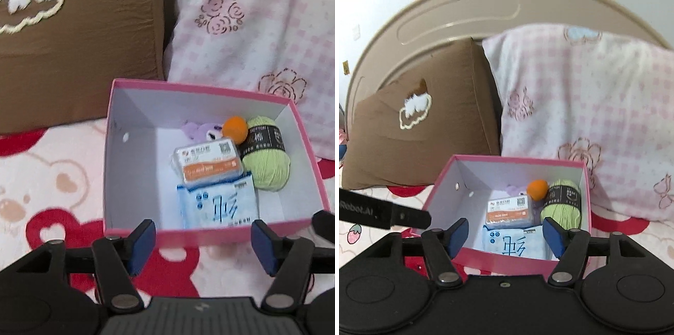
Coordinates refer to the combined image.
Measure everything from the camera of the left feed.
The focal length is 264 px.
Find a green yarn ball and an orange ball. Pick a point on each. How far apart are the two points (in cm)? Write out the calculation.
Green yarn ball: pixel (268, 164), depth ≈ 38.6 cm
Orange ball: pixel (235, 127), depth ≈ 39.6 cm
Offset in the image plane ≈ 7.5 cm
Depth offset = 39.6 - 38.6 = 1.0 cm
Straight-line distance = √(offset in the image plane² + depth offset²) = √(7.5² + 1.0²) = 7.6 cm
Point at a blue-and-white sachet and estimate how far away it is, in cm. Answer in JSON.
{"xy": [218, 206], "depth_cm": 36.4}
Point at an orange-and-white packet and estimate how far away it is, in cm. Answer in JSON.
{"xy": [208, 162], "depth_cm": 36.6}
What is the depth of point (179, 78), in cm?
41.8
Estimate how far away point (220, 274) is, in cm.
35.2
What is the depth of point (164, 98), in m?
0.375
